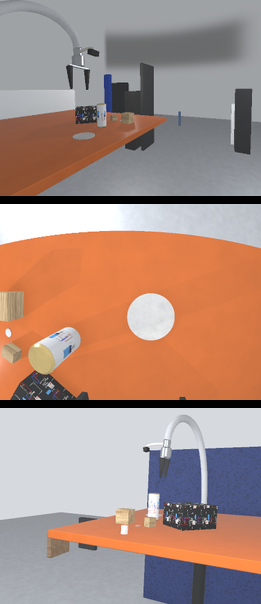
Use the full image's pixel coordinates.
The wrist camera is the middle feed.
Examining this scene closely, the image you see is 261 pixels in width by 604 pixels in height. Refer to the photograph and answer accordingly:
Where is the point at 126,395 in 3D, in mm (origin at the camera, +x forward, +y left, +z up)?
(380, 14, -221)

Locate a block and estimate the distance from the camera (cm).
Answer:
(7, 305), 32.3 cm

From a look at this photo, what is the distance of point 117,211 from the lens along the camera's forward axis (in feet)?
3.483

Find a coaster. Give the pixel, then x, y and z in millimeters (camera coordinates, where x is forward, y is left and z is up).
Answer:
(150, 316), at (358, -42, -30)

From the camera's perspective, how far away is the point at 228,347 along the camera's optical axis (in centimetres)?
35.3

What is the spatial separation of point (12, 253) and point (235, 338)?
589 mm

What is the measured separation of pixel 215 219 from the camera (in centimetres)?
101.1

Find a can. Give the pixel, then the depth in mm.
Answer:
[53, 350], 256 mm

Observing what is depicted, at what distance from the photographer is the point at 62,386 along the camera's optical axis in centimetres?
39.0

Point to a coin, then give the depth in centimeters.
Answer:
[8, 332], 39.3 centimeters

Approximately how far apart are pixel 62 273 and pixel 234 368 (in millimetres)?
463

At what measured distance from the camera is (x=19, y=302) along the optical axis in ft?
1.200

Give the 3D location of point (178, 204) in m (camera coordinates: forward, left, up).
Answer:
(1.026, -0.298, 0.652)

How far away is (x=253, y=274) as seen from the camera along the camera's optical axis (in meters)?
0.336

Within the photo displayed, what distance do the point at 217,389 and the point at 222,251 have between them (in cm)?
33.1

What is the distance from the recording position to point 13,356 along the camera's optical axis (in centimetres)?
35.8

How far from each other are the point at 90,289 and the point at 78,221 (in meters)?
0.928

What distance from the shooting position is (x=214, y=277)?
1.133ft
